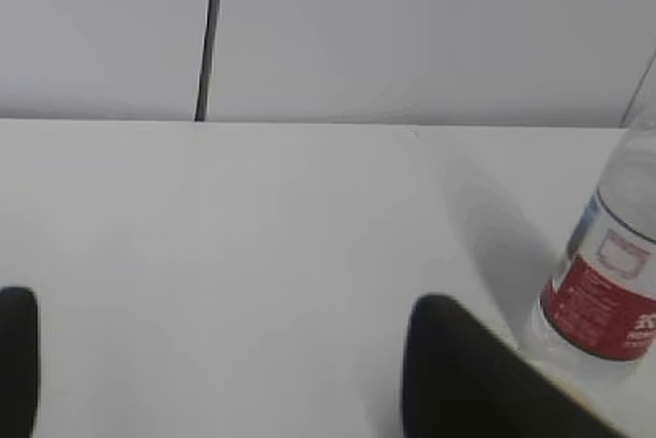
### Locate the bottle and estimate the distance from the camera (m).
(641, 244), 0.39 meters

